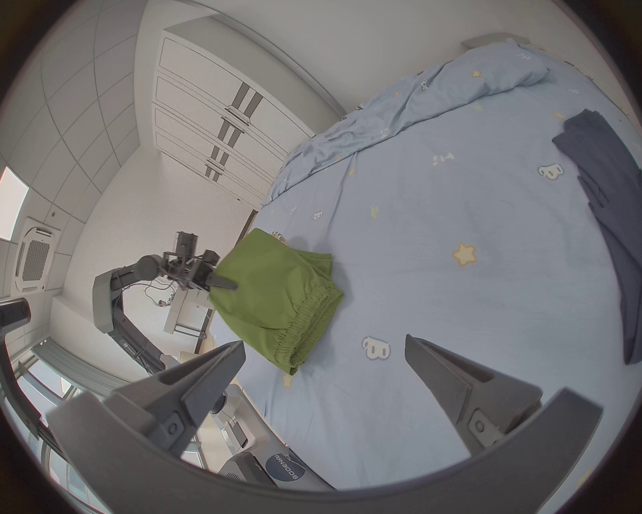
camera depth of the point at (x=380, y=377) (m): 0.22
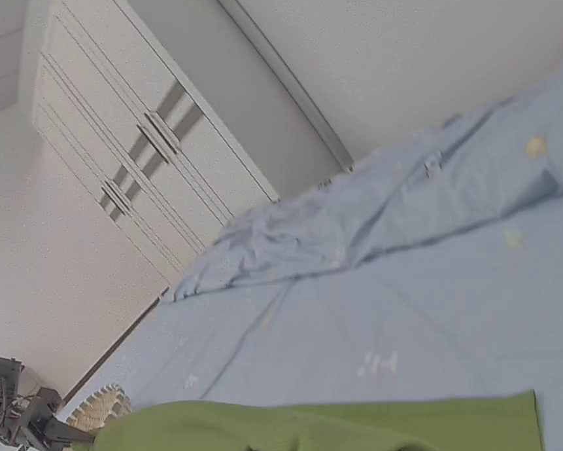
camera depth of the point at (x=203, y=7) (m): 1.46
